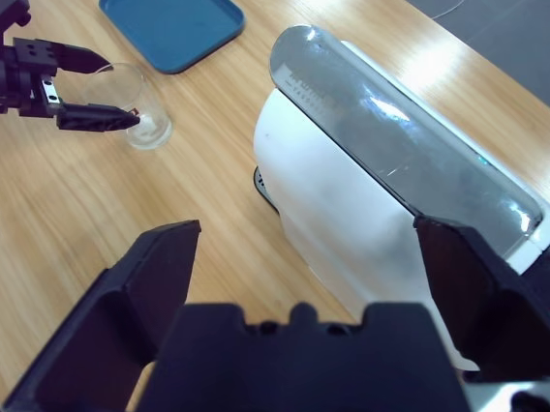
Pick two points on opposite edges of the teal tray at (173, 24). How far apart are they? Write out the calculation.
Physical size ≈ 19.9 cm
Opposite edges: (120, 32), (241, 32)
Apparent size = 241 - 120 = 121 px
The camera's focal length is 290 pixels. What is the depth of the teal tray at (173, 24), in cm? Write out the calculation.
Depth = focal length * physical size / apparent size = 290 * 19.9 / 121 = 47.7 cm
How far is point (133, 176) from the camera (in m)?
0.389
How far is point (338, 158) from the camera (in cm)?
15.4
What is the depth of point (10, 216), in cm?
37.5
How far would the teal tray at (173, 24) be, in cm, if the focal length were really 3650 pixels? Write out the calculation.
Depth = focal length * physical size / apparent size = 3650 * 19.9 / 121 = 600.3 cm
